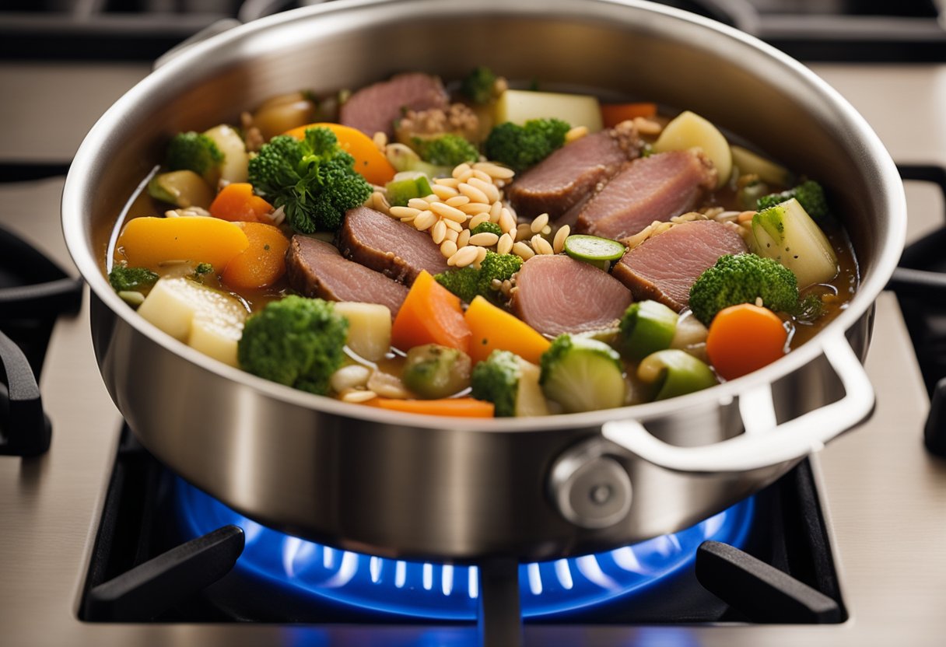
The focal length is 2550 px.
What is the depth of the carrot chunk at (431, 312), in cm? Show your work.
Endpoints: (423, 270), (423, 345)
Actual span ≈ 2.1 cm
Apparent span = 345 − 270 = 75 px
Distance from the camera = focal length × actual span / apparent span = 2550 × 2.1 / 75 = 71.4 cm
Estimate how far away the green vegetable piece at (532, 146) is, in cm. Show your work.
Endpoints: (483, 150), (565, 141)
Actual span ≈ 2.5 cm
Apparent span = √((565 − 483)² + (150 − 141)²) = 82 px
Distance from the camera = focal length × actual span / apparent span = 2550 × 2.5 / 82 = 77.7 cm
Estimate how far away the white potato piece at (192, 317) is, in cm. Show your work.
Endpoints: (148, 294), (241, 336)
Actual span ≈ 2.8 cm
Apparent span = √((241 − 148)² + (336 − 294)²) = 102 px
Distance from the camera = focal length × actual span / apparent span = 2550 × 2.8 / 102 = 70.0 cm
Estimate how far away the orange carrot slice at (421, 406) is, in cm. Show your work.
Endpoints: (363, 403), (493, 410)
Actual span ≈ 3.5 cm
Apparent span = √((493 − 363)² + (410 − 403)²) = 130 px
Distance from the camera = focal length × actual span / apparent span = 2550 × 3.5 / 130 = 68.7 cm
